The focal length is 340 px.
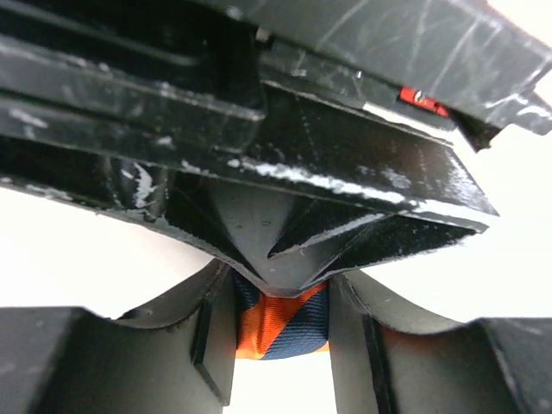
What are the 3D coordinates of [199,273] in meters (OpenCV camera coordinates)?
(-0.026, 0.021, 0.107)

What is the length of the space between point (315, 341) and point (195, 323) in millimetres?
68

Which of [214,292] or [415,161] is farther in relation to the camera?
[214,292]

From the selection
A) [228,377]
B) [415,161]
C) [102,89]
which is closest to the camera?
[102,89]

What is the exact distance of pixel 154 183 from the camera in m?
0.052

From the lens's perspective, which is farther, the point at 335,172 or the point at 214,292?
the point at 214,292

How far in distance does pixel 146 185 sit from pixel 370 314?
0.053m

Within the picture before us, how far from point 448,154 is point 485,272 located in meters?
0.114

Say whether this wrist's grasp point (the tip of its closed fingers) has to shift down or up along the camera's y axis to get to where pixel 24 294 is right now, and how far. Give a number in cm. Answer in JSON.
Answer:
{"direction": "down", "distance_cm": 2.5}

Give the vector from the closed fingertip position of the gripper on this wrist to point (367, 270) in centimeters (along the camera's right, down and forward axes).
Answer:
(4.0, 1.0, 0.8)

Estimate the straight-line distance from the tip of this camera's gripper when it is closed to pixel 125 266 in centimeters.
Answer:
7.8

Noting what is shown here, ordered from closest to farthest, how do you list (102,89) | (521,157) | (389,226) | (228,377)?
(102,89) → (389,226) → (228,377) → (521,157)

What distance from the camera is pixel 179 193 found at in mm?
64

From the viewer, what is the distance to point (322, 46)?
0.036 m

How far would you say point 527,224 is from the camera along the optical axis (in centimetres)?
14.8

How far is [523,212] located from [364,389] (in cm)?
12.3

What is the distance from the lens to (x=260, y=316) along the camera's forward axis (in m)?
0.123

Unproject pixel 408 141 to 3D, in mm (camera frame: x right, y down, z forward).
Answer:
(24, -12, 63)

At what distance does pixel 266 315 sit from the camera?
12.3cm

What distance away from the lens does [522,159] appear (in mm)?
141

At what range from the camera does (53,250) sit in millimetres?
162

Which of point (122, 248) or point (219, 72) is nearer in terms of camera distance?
point (219, 72)

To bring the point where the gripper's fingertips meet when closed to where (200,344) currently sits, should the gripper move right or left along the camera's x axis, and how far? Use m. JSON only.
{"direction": "left", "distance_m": 0.019}

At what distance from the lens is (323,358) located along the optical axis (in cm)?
17.1

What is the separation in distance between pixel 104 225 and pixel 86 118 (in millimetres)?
138

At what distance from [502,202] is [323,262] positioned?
99 millimetres

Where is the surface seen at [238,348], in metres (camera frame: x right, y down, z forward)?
(-0.016, 0.053, 0.126)
